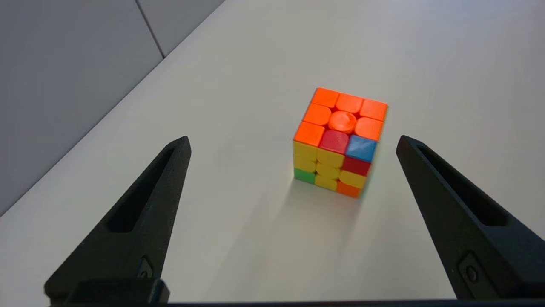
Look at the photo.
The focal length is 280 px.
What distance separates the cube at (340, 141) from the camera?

about 189 millimeters

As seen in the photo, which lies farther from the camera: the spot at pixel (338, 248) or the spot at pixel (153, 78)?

the spot at pixel (153, 78)

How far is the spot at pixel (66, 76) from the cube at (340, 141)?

about 256 millimeters

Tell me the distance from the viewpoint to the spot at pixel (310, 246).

about 211 millimeters

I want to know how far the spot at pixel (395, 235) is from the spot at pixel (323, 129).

about 99 millimeters

